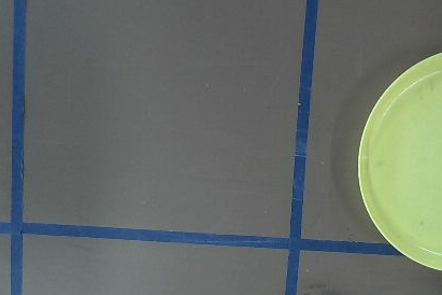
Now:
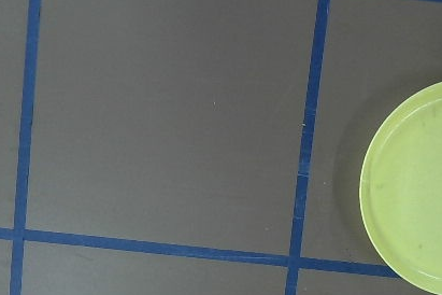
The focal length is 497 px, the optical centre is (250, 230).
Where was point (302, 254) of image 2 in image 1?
[303, 236]
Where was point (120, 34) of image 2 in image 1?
[108, 20]
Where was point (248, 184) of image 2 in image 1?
[245, 167]
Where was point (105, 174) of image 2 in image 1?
[100, 164]
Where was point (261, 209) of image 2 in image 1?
[260, 192]
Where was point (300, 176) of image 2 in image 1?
[297, 156]
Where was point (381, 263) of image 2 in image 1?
[382, 241]
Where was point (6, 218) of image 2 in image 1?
[3, 211]
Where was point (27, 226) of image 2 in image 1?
[24, 219]
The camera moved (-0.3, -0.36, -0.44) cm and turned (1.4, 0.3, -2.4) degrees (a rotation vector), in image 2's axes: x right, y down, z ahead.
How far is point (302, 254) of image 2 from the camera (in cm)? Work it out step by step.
In image 1: (303, 236)
Lens distortion: small
Without the rotation = (303, 236) rotated by (-1.4, -0.3, 2.4) degrees = (300, 250)
Shift in y = 250 - 254 = -4 px, too small to triangulate
Depth ≈ 44.1 cm
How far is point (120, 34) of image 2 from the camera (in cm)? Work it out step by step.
In image 1: (108, 20)
Lens distortion: small
Without the rotation = (108, 20) rotated by (-1.4, -0.3, 2.4) degrees = (115, 28)
Shift in y = 28 - 34 = -6 px, too small to triangulate
Depth ≈ 42.1 cm
